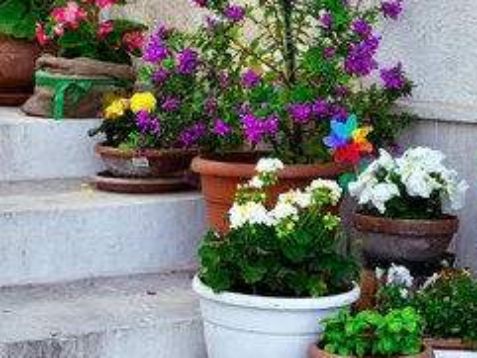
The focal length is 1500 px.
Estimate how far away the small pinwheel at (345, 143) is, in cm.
437.5
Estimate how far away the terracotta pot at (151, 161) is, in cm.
507.4
